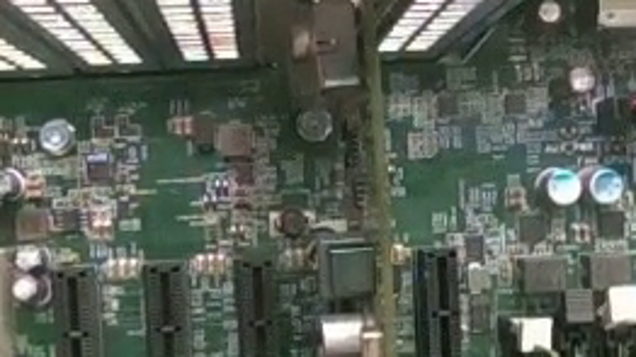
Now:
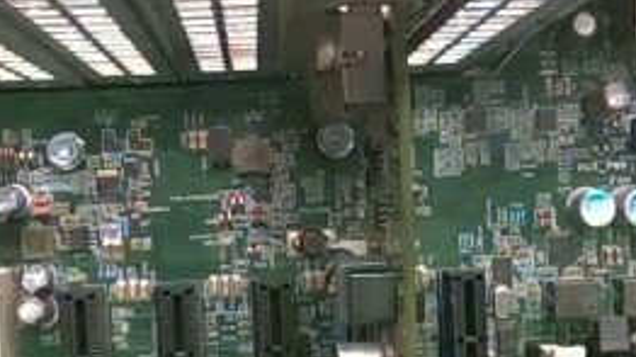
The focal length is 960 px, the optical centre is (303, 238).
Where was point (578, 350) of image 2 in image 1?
[546, 322]
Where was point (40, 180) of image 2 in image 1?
[33, 165]
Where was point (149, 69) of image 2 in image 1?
[135, 57]
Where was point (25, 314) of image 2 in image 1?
[19, 292]
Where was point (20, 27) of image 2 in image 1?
[11, 16]
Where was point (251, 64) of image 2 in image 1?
[231, 53]
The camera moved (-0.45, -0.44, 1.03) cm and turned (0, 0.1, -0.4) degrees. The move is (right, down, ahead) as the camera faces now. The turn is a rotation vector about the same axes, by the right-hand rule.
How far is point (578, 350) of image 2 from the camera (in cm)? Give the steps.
In image 1: (546, 322)
Lens distortion: small
With the camera's turn undone = (546, 322) rotated by (0, -0.1, 0.4) degrees = (544, 324)
Parallax in x = 544 − 578 = -34 px
Pixels from centre = 544 − 303 = 241 px
Depth = (focal length × move right − pixels from centre × move ahead) ÷ parallax = (960 × (-0.45) − 241 × 1.03) ÷ (-34) = (-432 − 248.23) ÷ (-34) = -680.23 ÷ (-34) = 20.0 cm
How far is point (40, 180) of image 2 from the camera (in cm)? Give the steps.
In image 1: (33, 165)
Lens distortion: small
With the camera's turn undone = (33, 165) rotated by (0, -0.1, 0.4) degrees = (32, 163)
Parallax in y = 163 − 180 = -17 px
Pixels from centre = 163 − 238 = -75 px
Depth = (focal length × move down − pixels from centre × move ahead) ÷ parallax = (960 × (-0.44) − (-75) × 1.03) ÷ (-17) = (-422.4 − (-77.25)) ÷ (-17) = -345.15 ÷ (-17) = 20.3 cm
